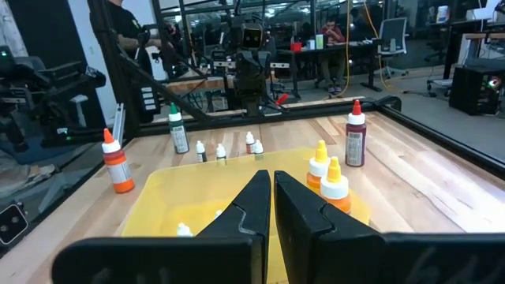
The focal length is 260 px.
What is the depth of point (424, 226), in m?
0.32
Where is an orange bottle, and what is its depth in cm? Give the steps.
Pixel: (114, 158)
Edges: (104, 129), (125, 191)
Apparent size = sqrt((125 - 104)^2 + (191 - 129)^2) = 65 px
Real size: about 11.9 cm
Depth = focal length * real size / apparent size = 260 * 11.9 / 65 = 47.6 cm
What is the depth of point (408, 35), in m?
4.32
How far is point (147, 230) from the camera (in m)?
0.32
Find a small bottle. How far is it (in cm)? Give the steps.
Pixel: (355, 126)
Edges: (354, 166), (356, 100)
Apparent size = sqrt((356 - 354)^2 + (166 - 100)^2) = 66 px
Real size: about 11.8 cm
Depth = focal length * real size / apparent size = 260 * 11.8 / 66 = 46.5 cm
